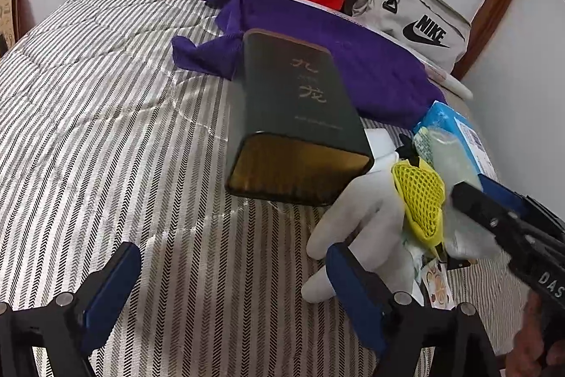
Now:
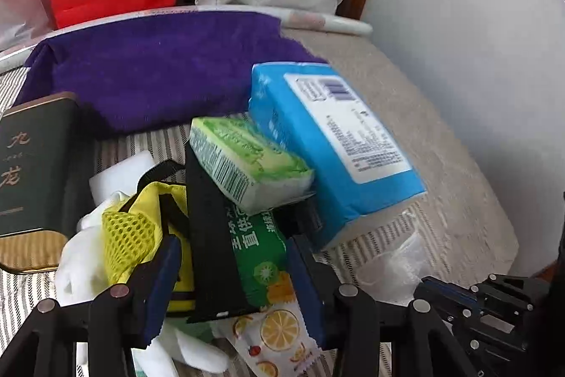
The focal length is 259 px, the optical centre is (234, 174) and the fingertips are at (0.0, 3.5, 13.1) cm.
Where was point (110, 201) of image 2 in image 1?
[394, 158]
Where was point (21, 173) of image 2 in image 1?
[325, 97]
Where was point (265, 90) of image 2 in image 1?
[443, 122]
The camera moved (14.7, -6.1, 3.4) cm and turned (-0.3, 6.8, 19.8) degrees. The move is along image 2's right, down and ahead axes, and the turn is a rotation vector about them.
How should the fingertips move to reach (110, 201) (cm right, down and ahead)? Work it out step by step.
In image 1: (394, 158)
Lens distortion: too large to triangulate
Estimated depth: about 12.8 cm
Right of the camera: about -6.7 cm
Down from the camera: about 1.5 cm
Offset = (right, down, depth) - fingertips = (-6.7, 1.5, 12.8) - (0.0, 3.5, 13.1) = (-6.7, -2.0, -0.3) cm
Between the fingers? no
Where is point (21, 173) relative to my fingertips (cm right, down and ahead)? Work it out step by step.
In image 1: (325, 97)
Lens distortion: too large to triangulate
Estimated depth: about 11.8 cm
Right of the camera: about -13.0 cm
Down from the camera: about -0.1 cm
Offset = (right, down, depth) - fingertips = (-13.0, -0.1, 11.8) - (0.0, 3.5, 13.1) = (-13.0, -3.6, -1.3) cm
Between the fingers? no
